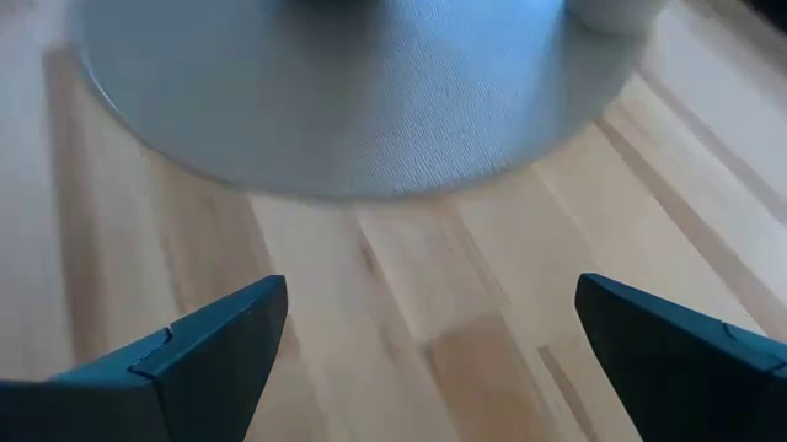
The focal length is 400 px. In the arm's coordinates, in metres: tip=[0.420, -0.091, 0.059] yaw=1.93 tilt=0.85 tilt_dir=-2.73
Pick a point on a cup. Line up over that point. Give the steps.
Cup: pixel (621, 20)
Going straight down, the gripper lands at: (436, 330)
Gap right in the picture ≈ 0.113 m
Gap up in the picture ≈ 0.175 m
Picture right, in the arm's axes = (cos(yaw), sin(yaw)) = (cos(1.93), sin(1.93)) = (-0.352, 0.936)
Picture up, in the arm's axes = (-sin(yaw), cos(yaw)) = (-0.936, -0.352)
Move = gap right × picture right + gap up × picture up = 0.113 × (-0.352, 0.936) + 0.175 × (-0.936, -0.352) = (-0.204, 0.044) m
Goal = tip + move = (0.420, -0.091) + (-0.204, 0.044) = (0.216, -0.047) m
Length of the move = √((-0.204)² + 0.044²) = 0.209 m
Lined up before moving (within 0.02 m)? 0.209 ≥ 0.02, so no
